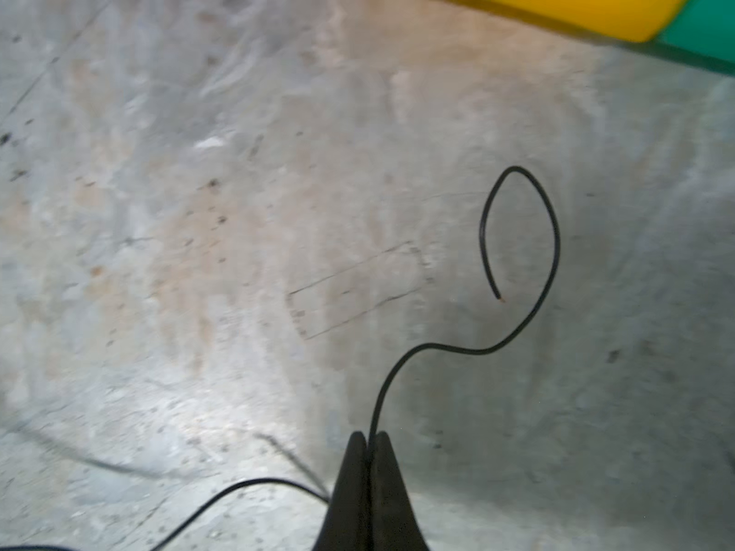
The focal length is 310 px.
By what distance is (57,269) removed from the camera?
0.125 metres

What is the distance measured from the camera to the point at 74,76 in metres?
0.128

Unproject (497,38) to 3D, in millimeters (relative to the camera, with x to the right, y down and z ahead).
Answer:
(54, -92, 127)

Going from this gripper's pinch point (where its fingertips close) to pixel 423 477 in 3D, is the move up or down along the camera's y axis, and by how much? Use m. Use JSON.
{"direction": "down", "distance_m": 0.025}

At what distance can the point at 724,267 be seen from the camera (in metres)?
0.123

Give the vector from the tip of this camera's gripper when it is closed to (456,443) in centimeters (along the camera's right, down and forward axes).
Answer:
(3.6, 1.2, 2.7)

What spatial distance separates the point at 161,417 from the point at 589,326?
0.172 meters

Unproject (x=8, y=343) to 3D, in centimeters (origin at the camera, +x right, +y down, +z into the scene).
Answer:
(-14.4, 2.5, 12.5)

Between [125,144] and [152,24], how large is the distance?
0.161ft

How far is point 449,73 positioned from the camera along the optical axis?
0.416 feet

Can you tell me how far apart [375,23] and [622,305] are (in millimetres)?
147

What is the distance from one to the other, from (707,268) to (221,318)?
0.195 metres

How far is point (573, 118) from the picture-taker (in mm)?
126

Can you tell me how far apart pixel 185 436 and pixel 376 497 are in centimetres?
9.2

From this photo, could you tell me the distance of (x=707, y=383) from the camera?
12.2cm

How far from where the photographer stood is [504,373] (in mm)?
123

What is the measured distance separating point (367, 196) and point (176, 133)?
0.272 ft

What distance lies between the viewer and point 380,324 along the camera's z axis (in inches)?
4.87

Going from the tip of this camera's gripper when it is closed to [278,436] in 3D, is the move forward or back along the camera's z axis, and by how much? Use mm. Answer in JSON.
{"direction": "forward", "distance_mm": 28}

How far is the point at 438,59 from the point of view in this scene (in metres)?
0.127

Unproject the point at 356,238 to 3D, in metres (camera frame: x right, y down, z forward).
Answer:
(-0.004, -0.014, 0.125)

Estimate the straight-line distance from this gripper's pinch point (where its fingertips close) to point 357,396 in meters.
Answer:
0.028
